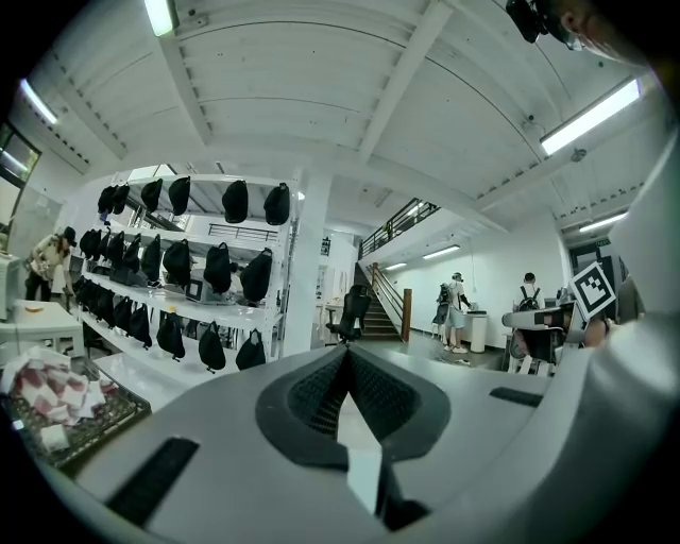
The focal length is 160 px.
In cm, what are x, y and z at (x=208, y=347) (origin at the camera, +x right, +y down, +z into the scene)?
(-63.3, 37.4, 58.7)

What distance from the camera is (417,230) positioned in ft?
11.659

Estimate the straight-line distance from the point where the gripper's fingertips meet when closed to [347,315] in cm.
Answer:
226.7

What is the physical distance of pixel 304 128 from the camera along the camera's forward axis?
4.408 ft

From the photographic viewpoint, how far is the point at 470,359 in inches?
79.52

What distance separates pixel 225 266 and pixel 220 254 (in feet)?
0.218

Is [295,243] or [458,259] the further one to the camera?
[458,259]

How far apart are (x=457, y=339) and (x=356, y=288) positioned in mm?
2414

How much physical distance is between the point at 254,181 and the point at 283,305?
950mm

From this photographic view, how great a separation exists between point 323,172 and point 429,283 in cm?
432.8

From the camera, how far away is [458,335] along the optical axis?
2.691m

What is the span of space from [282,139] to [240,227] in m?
5.044

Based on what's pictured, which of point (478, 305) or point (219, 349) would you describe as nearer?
point (219, 349)

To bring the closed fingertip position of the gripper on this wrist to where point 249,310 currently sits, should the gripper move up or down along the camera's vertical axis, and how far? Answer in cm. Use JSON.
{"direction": "down", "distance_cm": 25.0}

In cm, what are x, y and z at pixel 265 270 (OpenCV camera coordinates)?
(-38.0, 0.6, 74.5)

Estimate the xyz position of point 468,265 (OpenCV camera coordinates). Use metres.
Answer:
(3.047, -0.101, 3.316)

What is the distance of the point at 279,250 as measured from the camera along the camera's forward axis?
32.34 inches

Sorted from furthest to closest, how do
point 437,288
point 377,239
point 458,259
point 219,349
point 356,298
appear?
point 377,239
point 437,288
point 458,259
point 356,298
point 219,349

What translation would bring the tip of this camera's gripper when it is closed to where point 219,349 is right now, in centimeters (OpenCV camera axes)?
(-61.4, 34.1, 52.1)

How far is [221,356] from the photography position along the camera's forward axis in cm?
63.4

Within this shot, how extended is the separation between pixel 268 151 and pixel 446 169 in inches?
83.73

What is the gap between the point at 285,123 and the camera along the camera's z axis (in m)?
1.278

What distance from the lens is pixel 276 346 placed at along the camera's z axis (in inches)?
48.21

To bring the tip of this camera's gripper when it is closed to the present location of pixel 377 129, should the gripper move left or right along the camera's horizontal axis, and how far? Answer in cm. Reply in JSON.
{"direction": "right", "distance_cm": 31.5}

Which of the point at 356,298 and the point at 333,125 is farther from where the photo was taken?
the point at 356,298

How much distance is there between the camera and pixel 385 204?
22.298 feet

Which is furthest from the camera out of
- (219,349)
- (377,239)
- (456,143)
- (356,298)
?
(377,239)
